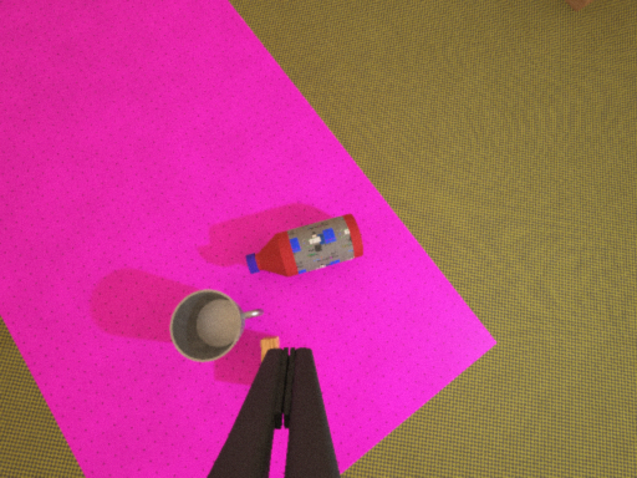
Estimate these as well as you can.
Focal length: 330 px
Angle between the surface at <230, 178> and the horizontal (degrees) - 0°
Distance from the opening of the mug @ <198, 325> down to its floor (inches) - 2.8 inches
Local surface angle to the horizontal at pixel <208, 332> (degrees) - 1°
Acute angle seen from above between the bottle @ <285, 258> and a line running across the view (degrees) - 16°
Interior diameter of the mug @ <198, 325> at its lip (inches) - 3.4 inches
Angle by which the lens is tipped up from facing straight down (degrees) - 12°
